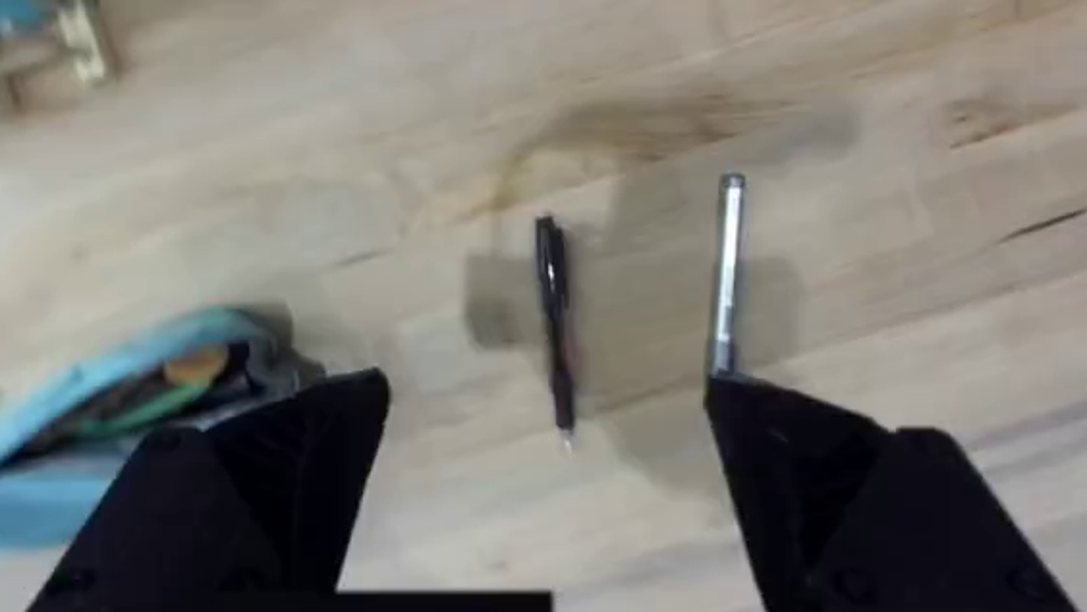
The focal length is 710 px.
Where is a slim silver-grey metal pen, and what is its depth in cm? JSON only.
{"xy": [726, 271], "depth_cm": 41.5}
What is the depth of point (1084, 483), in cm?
43.0
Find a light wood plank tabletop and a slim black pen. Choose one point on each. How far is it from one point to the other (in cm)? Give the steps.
Light wood plank tabletop: pixel (997, 251), depth ≈ 41.4 cm
Slim black pen: pixel (553, 331), depth ≈ 42.8 cm
Difference in the image plane ≈ 26.4 cm
Depth difference = 42.8 - 41.4 = 1.4 cm
Distance = √(difference in the image plane² + depth difference²) = √(26.4² + 1.4²) = 26.4 cm
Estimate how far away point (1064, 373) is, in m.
0.421
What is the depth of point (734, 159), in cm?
41.3
